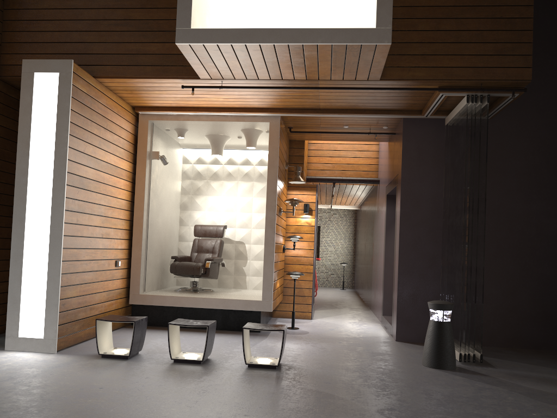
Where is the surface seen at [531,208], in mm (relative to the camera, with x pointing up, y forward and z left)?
(331, 6411, -3369)

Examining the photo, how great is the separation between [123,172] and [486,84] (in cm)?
458

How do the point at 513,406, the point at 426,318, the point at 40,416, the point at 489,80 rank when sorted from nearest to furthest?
the point at 40,416, the point at 513,406, the point at 489,80, the point at 426,318

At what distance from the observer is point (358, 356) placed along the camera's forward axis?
17.9ft

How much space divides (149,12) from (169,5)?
0.25 metres

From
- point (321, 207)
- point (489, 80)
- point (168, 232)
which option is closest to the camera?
point (489, 80)

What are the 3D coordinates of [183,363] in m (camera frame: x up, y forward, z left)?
(-1.30, 4.80, 0.95)

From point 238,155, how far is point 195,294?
2.65m

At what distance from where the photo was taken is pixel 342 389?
410cm

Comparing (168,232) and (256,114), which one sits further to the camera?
(168,232)

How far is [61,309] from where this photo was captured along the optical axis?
5069mm

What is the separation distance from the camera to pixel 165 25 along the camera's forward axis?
18.1ft

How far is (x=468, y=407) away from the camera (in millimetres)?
3766

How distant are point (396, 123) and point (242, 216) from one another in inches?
118

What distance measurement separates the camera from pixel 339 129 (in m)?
7.46

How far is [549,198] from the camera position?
6.39 metres

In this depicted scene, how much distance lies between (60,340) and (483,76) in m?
5.30

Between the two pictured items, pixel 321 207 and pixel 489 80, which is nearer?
pixel 489 80

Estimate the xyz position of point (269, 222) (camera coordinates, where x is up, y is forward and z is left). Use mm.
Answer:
(140, 6591, 123)

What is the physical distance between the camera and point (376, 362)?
5.18 m

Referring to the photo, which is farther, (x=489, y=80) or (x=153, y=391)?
(x=489, y=80)

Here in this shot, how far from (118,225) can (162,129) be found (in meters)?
1.78

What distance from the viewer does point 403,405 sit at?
374 cm
